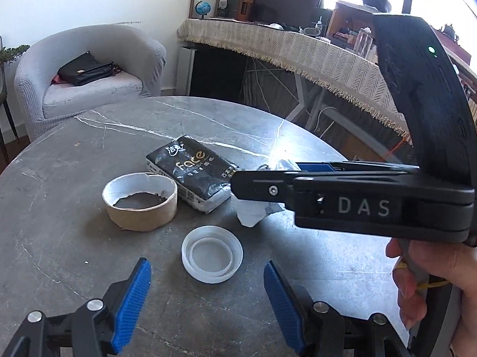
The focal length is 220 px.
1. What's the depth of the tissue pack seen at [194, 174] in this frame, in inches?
The camera is 7.0 inches from the tissue pack seen at [194, 174].
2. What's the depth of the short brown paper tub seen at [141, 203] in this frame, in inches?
The camera is 6.8 inches from the short brown paper tub seen at [141, 203].
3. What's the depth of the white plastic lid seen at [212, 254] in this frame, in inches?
The camera is 5.8 inches from the white plastic lid seen at [212, 254].
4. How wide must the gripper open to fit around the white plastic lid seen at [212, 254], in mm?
Approximately 41 millimetres.
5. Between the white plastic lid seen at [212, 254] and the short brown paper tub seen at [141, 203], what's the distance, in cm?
Straight line: 7.2 centimetres.
